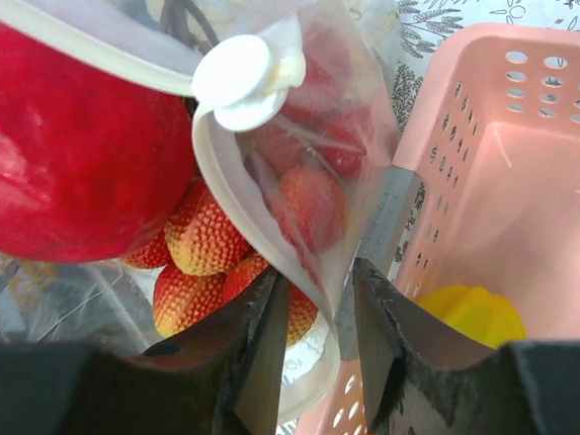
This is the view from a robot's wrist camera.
Which one is deeper in the image, the point at (360, 122) or the point at (551, 252)?

I'd go with the point at (551, 252).

Please verify whether the lens is less than 20 cm from the point at (120, 55). Yes or no?

yes

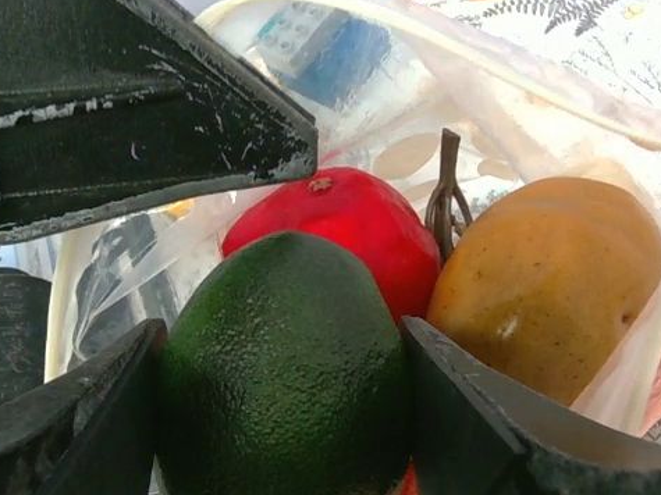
Which one is deeper in the image, the point at (379, 193) or the point at (522, 248)?

I'd go with the point at (379, 193).

Please verify whether the lens is less than 30 cm from the point at (82, 82). Yes or no?

yes

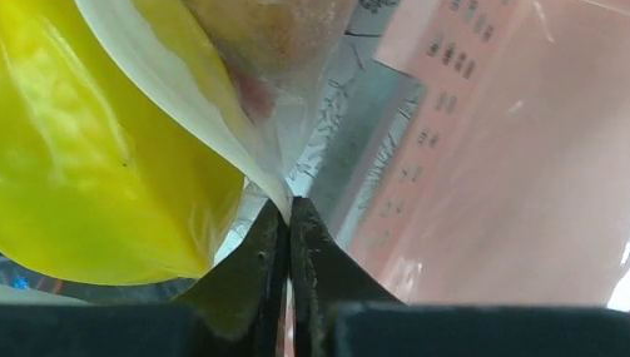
Which one is deeper in the image, the point at (372, 3) or the point at (224, 184)?

I'd go with the point at (372, 3).

Please verify whether the lens is less than 8 cm from the point at (608, 303). Yes or no?

no

